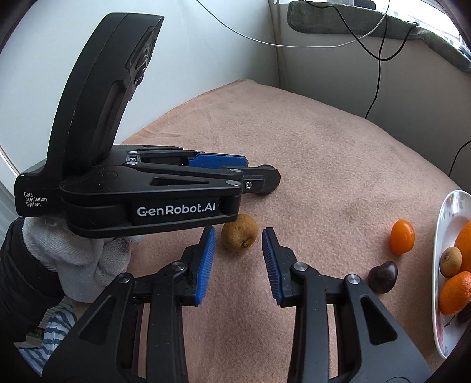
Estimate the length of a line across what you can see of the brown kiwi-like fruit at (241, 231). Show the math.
Physical size ≈ 2.9 cm
Edges: (223, 245), (255, 222)
Size in pixels = √((255 - 223)² + (245 - 222)²) = 39 px
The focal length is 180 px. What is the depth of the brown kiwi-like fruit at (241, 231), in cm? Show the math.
Depth = focal length · physical size / size in pixels = 180 · 2.9 / 39 = 13.4 cm
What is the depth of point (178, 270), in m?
0.072
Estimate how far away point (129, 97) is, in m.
0.091
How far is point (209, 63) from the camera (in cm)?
29.4
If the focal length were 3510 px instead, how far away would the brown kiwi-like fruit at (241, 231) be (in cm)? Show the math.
Depth = focal length · physical size / size in pixels = 3510 · 2.9 / 39 = 261.0 cm
